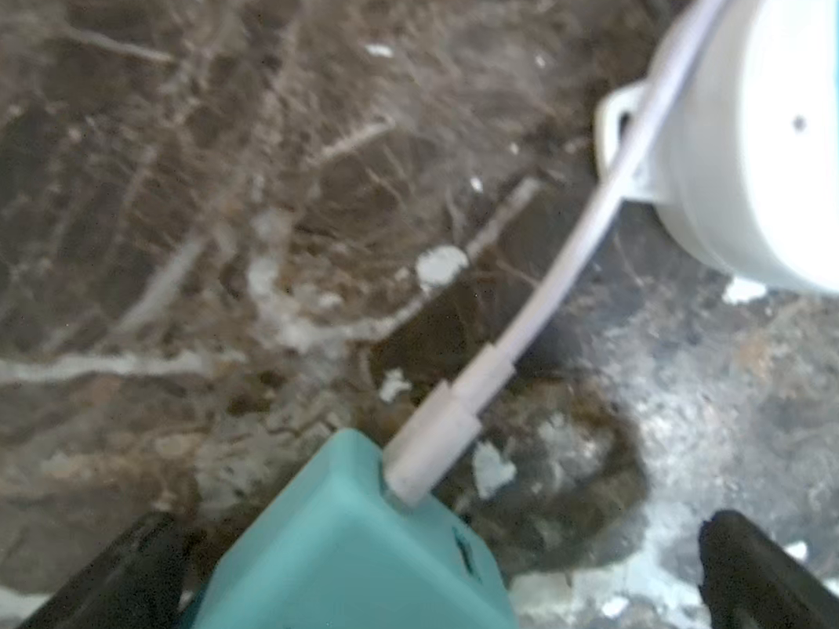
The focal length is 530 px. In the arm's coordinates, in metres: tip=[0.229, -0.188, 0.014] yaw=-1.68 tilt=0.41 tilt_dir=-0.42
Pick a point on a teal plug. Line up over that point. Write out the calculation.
Teal plug: pixel (352, 588)
Where the gripper would land: (434, 549)
Gap right in the picture ≈ -0.015 m
Gap up in the picture ≈ 0.006 m (as if seen from straight overhead; perspective puts the point's pixel below the landing spot)
Picture right, in the arm's axes = (cos(yaw), sin(yaw)) = (cos(-1.68), sin(-1.68)) = (-0.109, -0.994)
Picture up, in the arm's axes = (-sin(yaw), cos(yaw)) = (0.994, -0.109)
Move = gap right · picture right + gap up · picture up = -0.015 · (-0.109, -0.994) + 0.006 · (0.994, -0.109) = (0.008, 0.014) m
New position = tip + move = (0.229, -0.188) + (0.008, 0.014) = (0.237, -0.174) m
Length of the move = √(0.008² + 0.014²) = 0.016 m
Lined up to begin with (within 0.02 m)? 0.016 < 0.02, so yes
